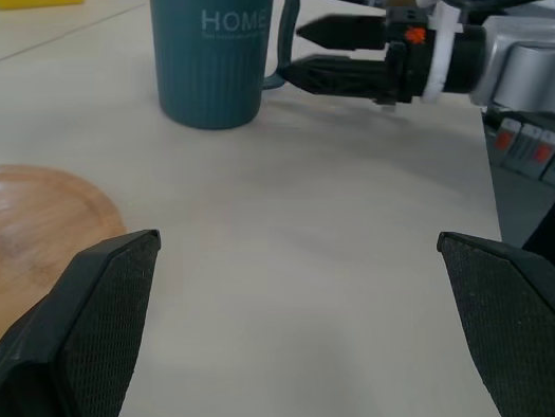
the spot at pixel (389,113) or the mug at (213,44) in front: The mug at (213,44).
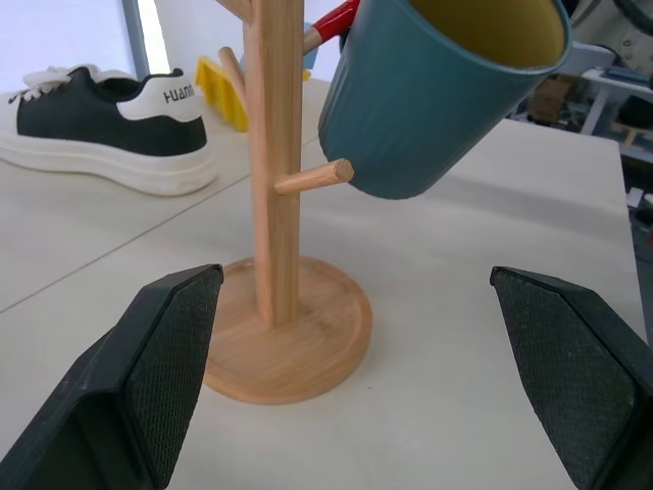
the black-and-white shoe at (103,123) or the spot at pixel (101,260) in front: The spot at pixel (101,260).
